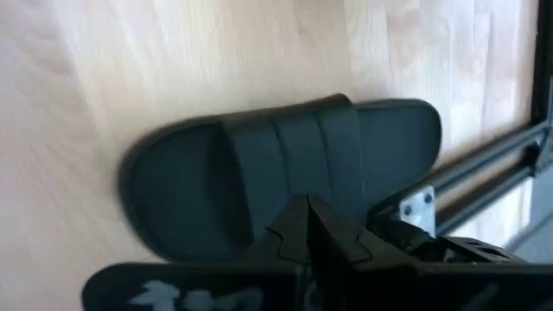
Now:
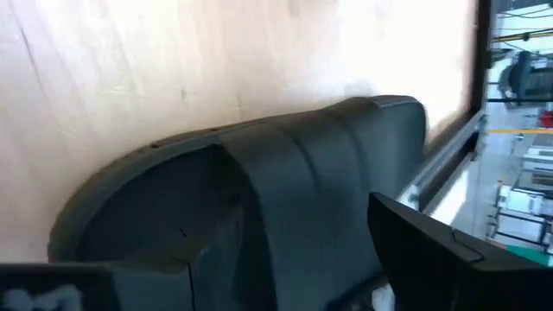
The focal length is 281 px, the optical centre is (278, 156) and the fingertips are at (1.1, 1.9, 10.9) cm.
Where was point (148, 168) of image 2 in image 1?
[174, 130]
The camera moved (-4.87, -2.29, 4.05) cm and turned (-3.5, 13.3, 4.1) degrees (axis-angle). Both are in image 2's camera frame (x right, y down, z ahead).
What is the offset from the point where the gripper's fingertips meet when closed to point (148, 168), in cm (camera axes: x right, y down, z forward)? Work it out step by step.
Match in image 1: (174, 130)
Lens distortion: small
Corrected for the turn = (174, 130) rotated by (3.5, -13.3, -4.1) degrees = (88, 119)
Parallax in x = 88 - 148 = -60 px
Pixels from centre = 88 - 278 = -190 px
Depth = (focal length * move right - pixels from centre * move ahead) / parallax = (281 * (-4.87) - (-190) * 4.05) / (-60) = (-1368.47 - (-769.5)) / (-60) = -598.97 / (-60) = 10.0 cm
Right of the camera = (x - centre x) * depth / focal length = (148 - 278) * 10.0 / 281 = -4.6 cm
Down from the camera = (y - centre y) * depth / focal length = (168 - 156) * 10.0 / 281 = 0.4 cm
Offset = (right, down, depth) - fingertips = (-4.6, 0.4, 10.0) - (1.1, 1.9, 10.9) = (-5.7, -1.5, -0.9) cm
Is that point where the fingertips would close? no
